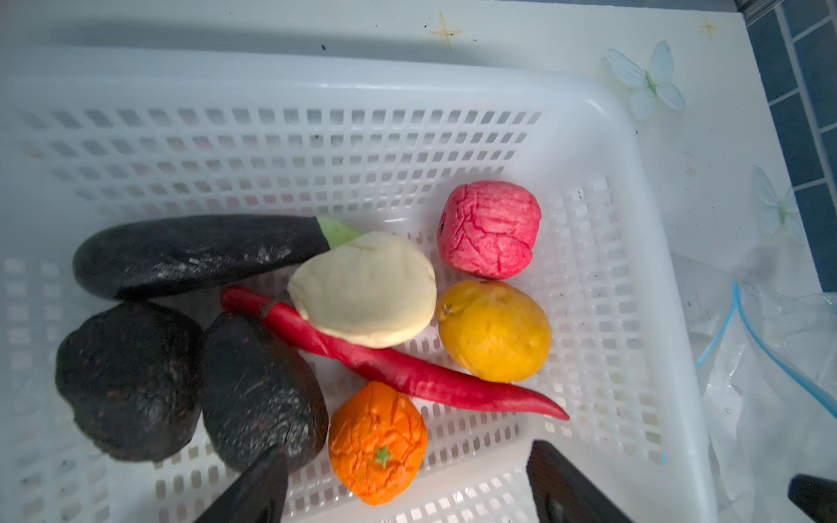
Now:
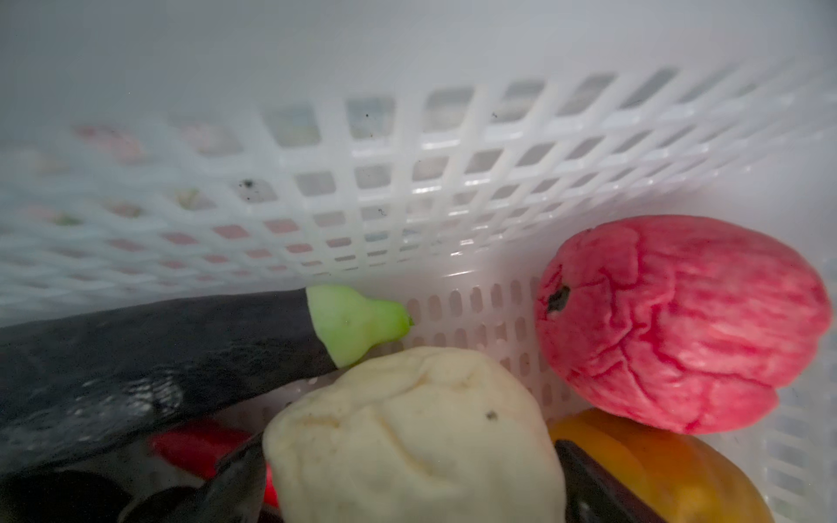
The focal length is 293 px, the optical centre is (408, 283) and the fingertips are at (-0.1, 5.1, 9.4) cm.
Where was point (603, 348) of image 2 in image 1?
[456, 230]
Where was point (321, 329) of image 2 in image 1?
[324, 230]
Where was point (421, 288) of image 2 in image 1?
[376, 228]
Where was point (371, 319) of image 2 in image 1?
[349, 233]
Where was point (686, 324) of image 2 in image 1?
[482, 211]
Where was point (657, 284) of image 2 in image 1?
[470, 197]
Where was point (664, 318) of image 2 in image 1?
[474, 210]
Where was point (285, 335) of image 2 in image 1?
[307, 231]
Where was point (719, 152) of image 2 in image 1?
[506, 148]
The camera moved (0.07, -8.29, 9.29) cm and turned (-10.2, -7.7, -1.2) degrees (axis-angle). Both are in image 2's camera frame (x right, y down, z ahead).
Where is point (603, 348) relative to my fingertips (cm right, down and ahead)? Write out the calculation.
Match in image 1: (456, 230)
Lens distortion: small
Without the rotation = (456, 230) rotated by (10.2, 7.7, 1.2) degrees = (503, 172)
Disparity in y = 172 - 348 = -176 px
Pixels from centre = 172 - 283 = -111 px
Depth = (focal length × move down - pixels from centre × move ahead) / disparity = (293 × (-8.29) - (-111) × 9.29) / (-176) = (-2428.97 - (-1031.19)) / (-176) = -1397.78 / (-176) = 7.9 cm
Right of the camera ≈ 5.3 cm
Down from the camera ≈ 1.6 cm
Offset = (right, down, depth) - fingertips = (5.3, 1.6, 7.9) - (-0.1, 5.1, 9.4) = (5.4, -3.5, -1.5) cm
Between the fingers? no
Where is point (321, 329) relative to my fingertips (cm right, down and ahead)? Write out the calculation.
Match in image 1: (324, 230)
Lens distortion: small
Without the rotation = (324, 230) rotated by (10.2, 7.7, 1.2) degrees = (364, 175)
Disparity in y = 175 - 329 = -154 px
Pixels from centre = 175 - 283 = -108 px
Depth = (focal length × move down - pixels from centre × move ahead) / disparity = (293 × (-8.29) - (-108) × 9.29) / (-154) = (-2428.97 - (-1003.32)) / (-154) = -1425.65 / (-154) = 9.3 cm
Right of the camera ≈ -2.7 cm
Down from the camera ≈ 1.3 cm
Offset = (right, down, depth) - fingertips = (-2.7, 1.3, 9.3) - (-0.1, 5.1, 9.4) = (-2.6, -3.8, -0.1) cm
Between the fingers? no
